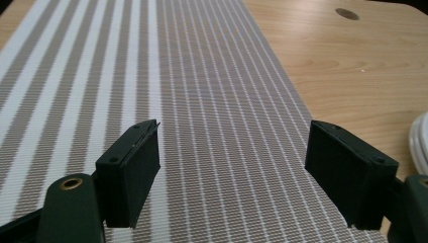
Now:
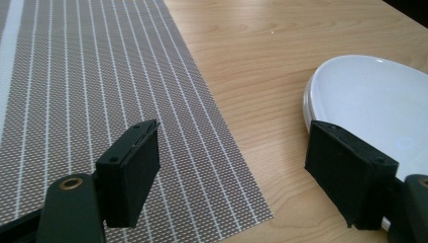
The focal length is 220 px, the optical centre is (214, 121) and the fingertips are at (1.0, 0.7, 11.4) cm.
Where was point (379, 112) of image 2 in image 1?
out of view
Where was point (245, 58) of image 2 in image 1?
[341, 94]
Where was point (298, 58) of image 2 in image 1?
[392, 98]
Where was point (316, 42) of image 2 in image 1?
[407, 83]
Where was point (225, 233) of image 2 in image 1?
out of view
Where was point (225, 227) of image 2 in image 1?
out of view
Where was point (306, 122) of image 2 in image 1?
[416, 162]
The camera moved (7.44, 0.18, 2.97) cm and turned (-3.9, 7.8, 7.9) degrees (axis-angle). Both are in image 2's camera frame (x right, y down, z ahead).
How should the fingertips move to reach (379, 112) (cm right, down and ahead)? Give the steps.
Same point in image 1: out of view, so can't triangulate
Estimated depth ≈ 21.9 cm
Right of the camera ≈ 16.6 cm
Down from the camera ≈ -0.9 cm
From the fingertips = (right, down, depth) - fingertips = (16.6, -0.9, 21.9) - (1.0, 0.7, 11.4) = (15.6, -1.6, 10.5) cm
Between the fingers? no
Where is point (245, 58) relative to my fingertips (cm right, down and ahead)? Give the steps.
Same point in image 1: (341, 94)
Lens distortion: small
Corrected for the turn = (341, 94) rotated by (3.9, -7.8, -7.9) degrees = (300, 66)
Disparity in x = 300 - 245 = 55 px
Pixels from centre = 300 - 214 = 86 px
Depth = (focal length · move right - pixels from centre · move ahead) / disparity = (220 · 7.44 - 86 · 2.97) / 55 = (1636.8 - 255.42) / 55 = 1381.38 / 55 = 25.1 cm
Right of the camera = (x - centre x) · depth / focal length = (245 - 214) · 25.1 / 220 = 3.5 cm
Down from the camera = (y - centre y) · depth / focal length = (58 - 121) · 25.1 / 220 = -7.2 cm
From the fingertips = (right, down, depth) - fingertips = (3.5, -7.2, 25.1) - (1.0, 0.7, 11.4) = (2.5, -7.9, 13.7) cm
Between the fingers? no
